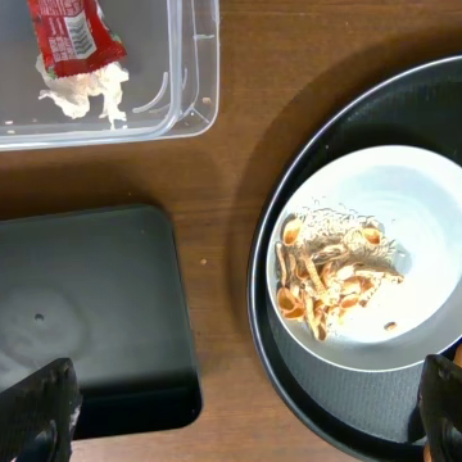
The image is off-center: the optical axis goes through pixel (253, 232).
Input: Express the location of the red wrapper relative to the camera as a 3D vector in millimeters, with the axes being x right, y up, z backward.
Output: (-111, 120, -268)
